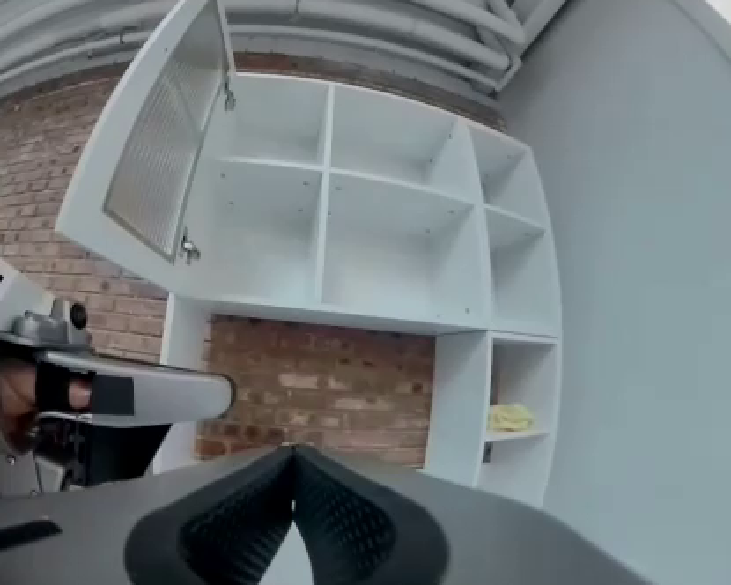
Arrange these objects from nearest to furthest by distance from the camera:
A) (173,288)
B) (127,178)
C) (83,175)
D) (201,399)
(201,399), (83,175), (127,178), (173,288)

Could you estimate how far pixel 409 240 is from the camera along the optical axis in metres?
0.891

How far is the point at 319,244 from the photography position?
0.539 meters

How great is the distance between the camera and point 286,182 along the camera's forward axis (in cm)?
61.7

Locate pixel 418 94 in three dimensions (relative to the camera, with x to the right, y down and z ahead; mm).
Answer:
(309, -992, 1224)

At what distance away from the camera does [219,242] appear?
2.239 ft

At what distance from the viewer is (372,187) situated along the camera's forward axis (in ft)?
2.142

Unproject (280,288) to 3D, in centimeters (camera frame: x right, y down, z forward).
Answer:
(-23.6, -1.4, 72.7)

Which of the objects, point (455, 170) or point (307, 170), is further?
point (455, 170)

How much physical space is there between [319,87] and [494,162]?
0.647 meters

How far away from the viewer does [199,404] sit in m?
0.119

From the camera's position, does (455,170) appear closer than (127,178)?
No

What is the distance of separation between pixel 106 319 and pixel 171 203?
0.590 meters

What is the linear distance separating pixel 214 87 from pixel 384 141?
0.565 m

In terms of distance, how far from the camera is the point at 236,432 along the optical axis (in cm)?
66.7

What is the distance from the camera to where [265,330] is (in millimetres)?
756

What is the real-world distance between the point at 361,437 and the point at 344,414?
3.87 inches

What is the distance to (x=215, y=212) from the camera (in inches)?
24.44

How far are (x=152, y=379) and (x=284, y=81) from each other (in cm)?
83.5

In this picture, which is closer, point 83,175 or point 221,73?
point 83,175

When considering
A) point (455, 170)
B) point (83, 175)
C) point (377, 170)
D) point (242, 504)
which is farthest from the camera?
point (377, 170)

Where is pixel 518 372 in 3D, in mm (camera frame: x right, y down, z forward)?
(495, 242, 810)

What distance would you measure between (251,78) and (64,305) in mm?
794
